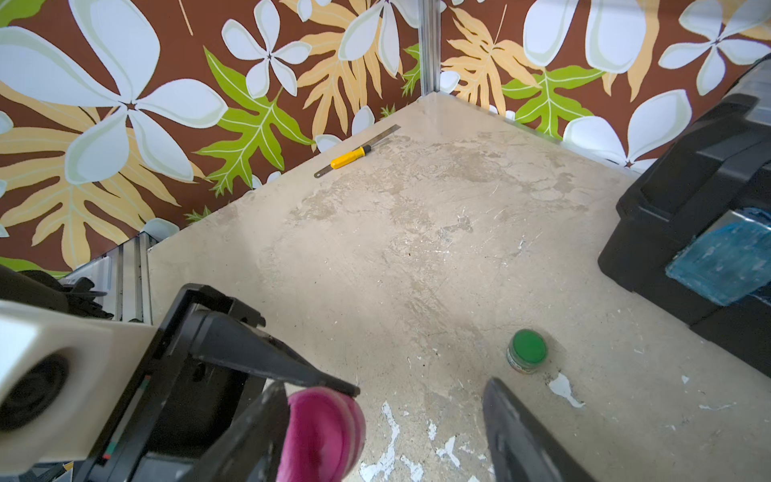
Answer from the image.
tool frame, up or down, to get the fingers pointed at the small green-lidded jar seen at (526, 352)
Down
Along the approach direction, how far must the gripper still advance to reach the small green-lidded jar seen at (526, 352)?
13.0 centimetres
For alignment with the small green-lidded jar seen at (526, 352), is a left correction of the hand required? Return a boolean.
False
